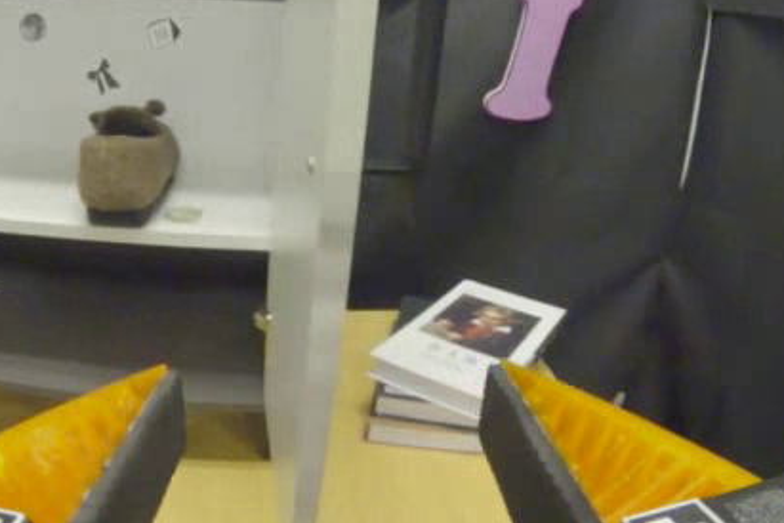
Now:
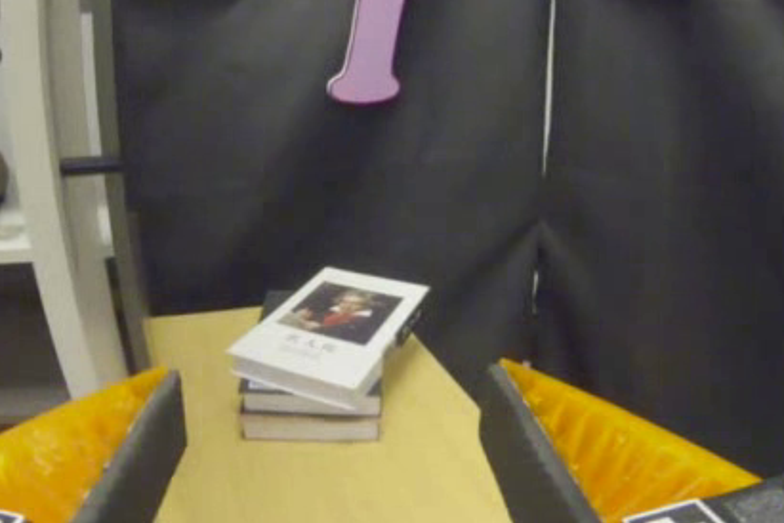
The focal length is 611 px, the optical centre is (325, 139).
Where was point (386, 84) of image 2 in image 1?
[539, 105]
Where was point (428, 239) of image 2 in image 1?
[561, 262]
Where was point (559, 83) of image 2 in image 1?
[704, 119]
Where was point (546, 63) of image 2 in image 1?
[694, 99]
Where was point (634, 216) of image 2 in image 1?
[758, 259]
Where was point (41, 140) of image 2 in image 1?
[361, 138]
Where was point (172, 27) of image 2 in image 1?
hidden
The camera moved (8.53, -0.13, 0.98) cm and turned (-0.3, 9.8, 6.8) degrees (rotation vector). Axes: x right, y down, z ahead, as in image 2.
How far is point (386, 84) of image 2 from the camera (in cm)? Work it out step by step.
Same point in image 1: (539, 105)
Lens distortion: too large to triangulate
Depth by eye ~ 112.2 cm
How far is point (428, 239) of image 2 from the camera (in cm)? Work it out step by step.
Same point in image 1: (561, 262)
Lens distortion: too large to triangulate
Depth by eye ~ 120.8 cm
